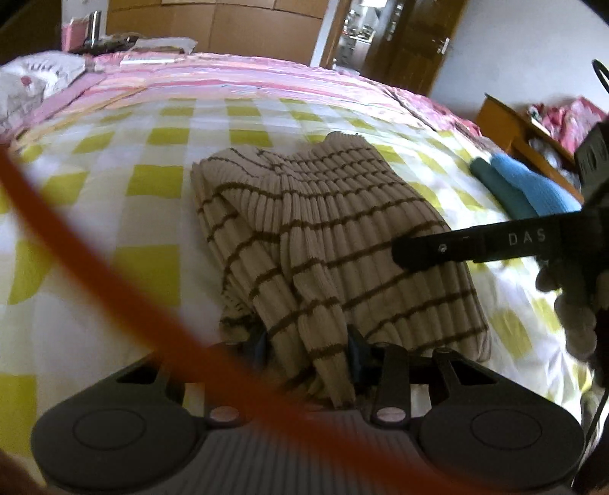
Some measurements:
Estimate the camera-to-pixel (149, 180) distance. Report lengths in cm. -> 23.9
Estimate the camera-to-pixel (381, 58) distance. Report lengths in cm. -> 272.3
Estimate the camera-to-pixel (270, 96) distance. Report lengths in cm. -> 52.6
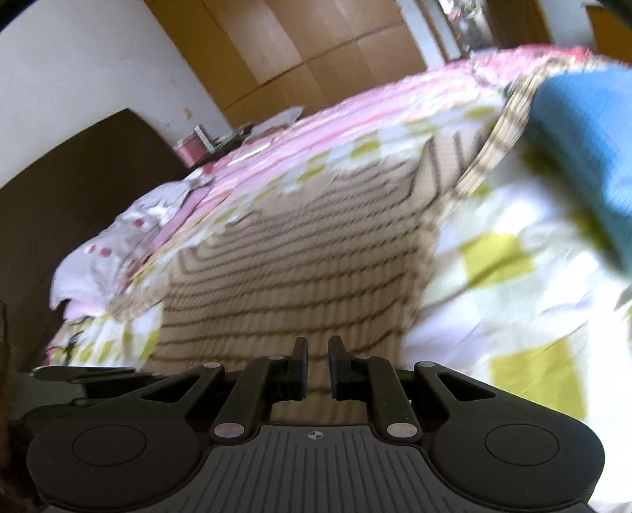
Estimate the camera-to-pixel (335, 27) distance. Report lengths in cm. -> 157.4
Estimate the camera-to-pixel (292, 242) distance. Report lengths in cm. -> 35.1
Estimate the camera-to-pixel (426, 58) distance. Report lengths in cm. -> 167.8
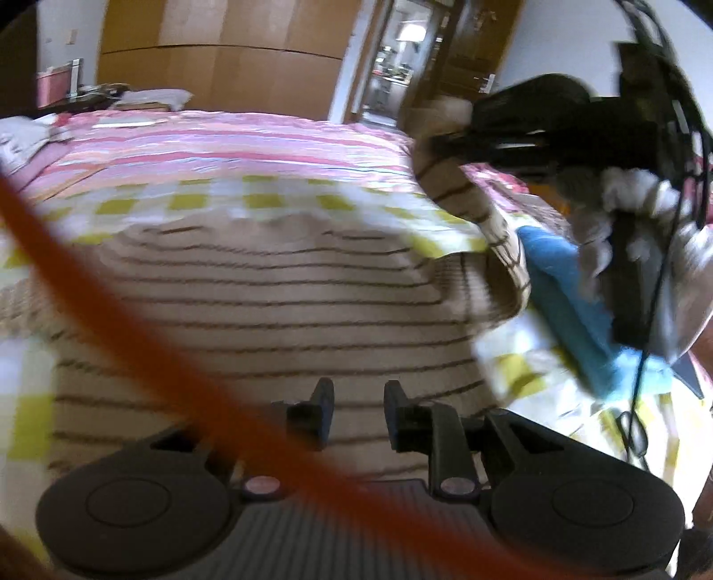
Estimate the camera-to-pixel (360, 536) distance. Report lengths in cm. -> 4.7
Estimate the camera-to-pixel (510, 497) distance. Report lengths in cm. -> 5.3
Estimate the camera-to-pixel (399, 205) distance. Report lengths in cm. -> 56.3
